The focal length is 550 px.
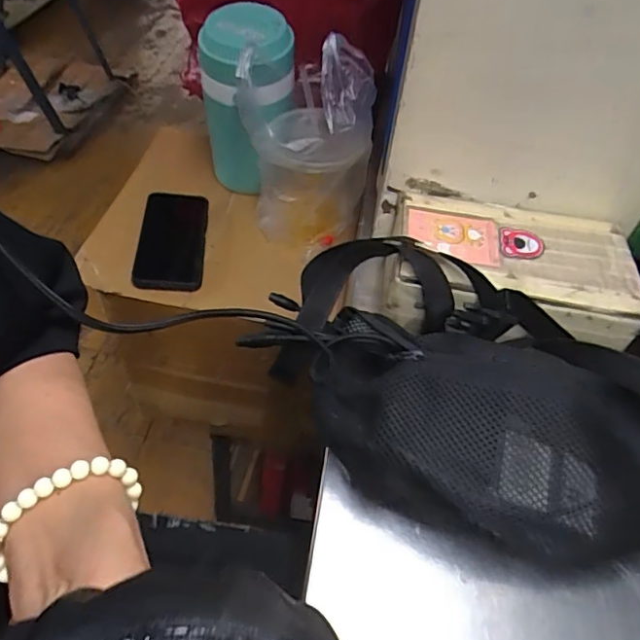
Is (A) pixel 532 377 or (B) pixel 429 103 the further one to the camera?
(B) pixel 429 103

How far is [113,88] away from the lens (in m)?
2.203

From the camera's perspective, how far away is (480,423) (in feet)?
1.217

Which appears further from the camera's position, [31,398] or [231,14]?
[231,14]

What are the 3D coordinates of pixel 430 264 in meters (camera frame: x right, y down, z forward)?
(0.086, -0.045, 0.440)

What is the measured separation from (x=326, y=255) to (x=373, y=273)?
115mm

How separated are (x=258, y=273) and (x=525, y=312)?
351 mm

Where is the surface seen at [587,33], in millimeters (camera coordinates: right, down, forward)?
(194, -208, 405)

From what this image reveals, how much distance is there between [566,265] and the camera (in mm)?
456

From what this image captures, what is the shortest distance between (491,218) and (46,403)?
385 mm

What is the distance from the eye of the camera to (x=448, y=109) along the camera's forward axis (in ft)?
1.490

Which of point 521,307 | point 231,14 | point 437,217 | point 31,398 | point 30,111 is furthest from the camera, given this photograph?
point 30,111

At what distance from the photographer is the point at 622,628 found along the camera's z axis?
369 mm

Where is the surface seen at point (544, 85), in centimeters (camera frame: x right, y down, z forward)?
(17.5, -18.4, 43.7)

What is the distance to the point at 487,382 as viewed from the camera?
1.233 feet

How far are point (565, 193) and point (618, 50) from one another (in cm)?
12.0

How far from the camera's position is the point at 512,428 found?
0.370 m

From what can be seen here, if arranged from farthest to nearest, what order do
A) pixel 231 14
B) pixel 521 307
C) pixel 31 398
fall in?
pixel 231 14
pixel 521 307
pixel 31 398

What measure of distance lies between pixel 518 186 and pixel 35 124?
2.146 metres

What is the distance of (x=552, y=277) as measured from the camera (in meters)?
0.445

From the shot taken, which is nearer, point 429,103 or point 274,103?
point 429,103

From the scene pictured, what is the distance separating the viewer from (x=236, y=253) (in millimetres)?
708

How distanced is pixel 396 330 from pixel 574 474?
0.148 meters
